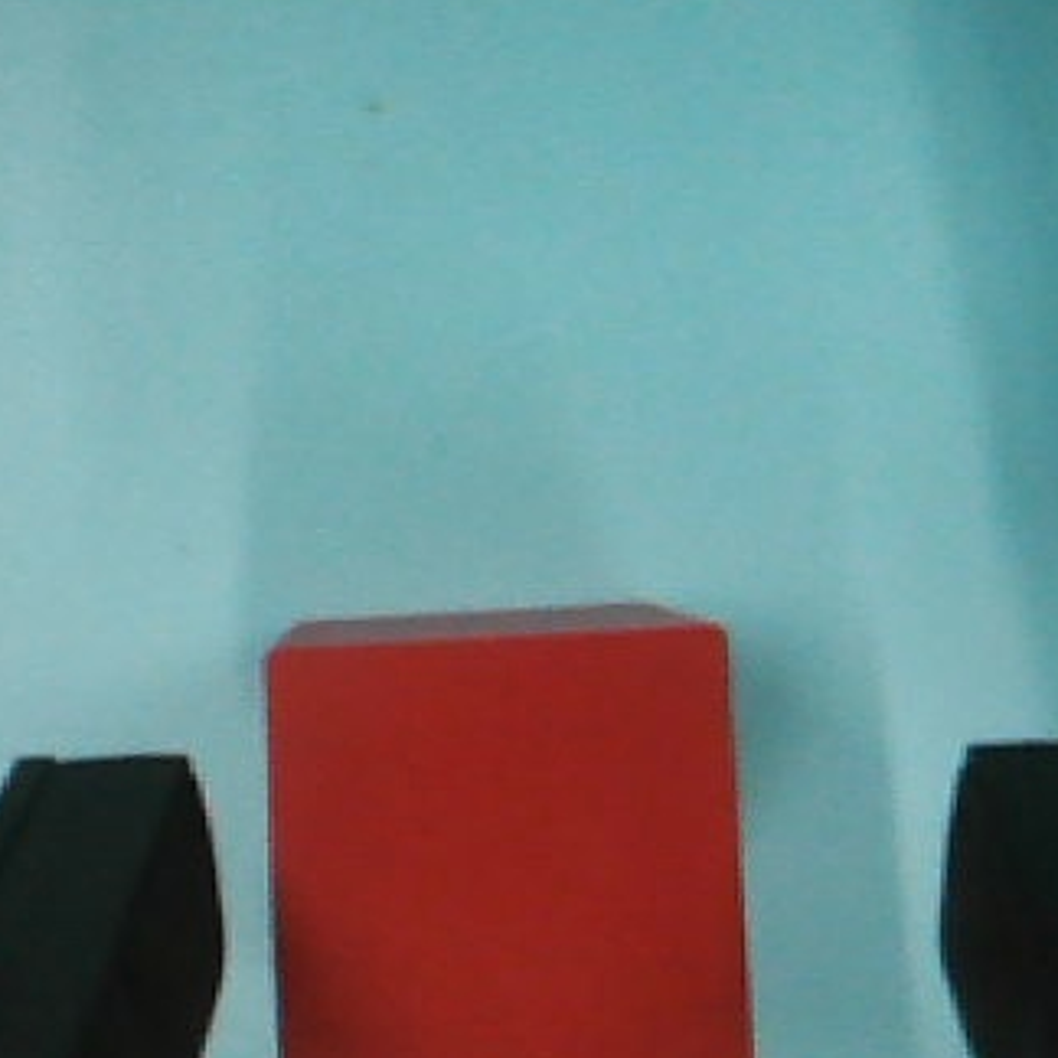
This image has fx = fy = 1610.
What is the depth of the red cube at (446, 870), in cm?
12.1
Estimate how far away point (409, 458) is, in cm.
16.1
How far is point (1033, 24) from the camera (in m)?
0.170
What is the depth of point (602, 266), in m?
0.165
